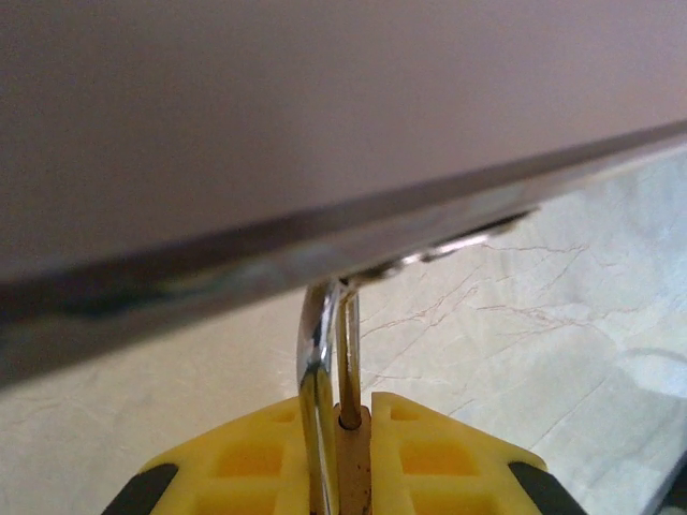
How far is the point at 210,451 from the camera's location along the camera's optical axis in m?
0.07

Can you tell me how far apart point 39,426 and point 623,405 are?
0.26 meters

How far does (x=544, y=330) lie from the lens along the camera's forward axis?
181 mm

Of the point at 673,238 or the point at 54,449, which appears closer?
the point at 54,449

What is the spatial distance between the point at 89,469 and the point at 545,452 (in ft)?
0.58

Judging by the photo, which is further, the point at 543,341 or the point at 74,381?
the point at 543,341

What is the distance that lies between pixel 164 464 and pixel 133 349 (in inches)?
1.50

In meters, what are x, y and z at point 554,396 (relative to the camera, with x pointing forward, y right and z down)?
(0.186, 0.097, 0.061)

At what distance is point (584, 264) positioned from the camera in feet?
0.65

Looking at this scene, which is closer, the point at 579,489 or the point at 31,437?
the point at 31,437

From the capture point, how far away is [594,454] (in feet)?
0.68

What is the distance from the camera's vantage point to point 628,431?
0.743ft

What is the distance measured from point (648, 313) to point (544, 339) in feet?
0.34

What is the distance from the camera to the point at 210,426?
4.09 inches

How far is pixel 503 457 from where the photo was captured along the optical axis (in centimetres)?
6.4

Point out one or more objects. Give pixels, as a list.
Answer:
- shackle (320,354)

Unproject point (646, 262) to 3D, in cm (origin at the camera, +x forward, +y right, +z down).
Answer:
(23.5, 17.4, 0.2)

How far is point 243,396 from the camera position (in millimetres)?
108
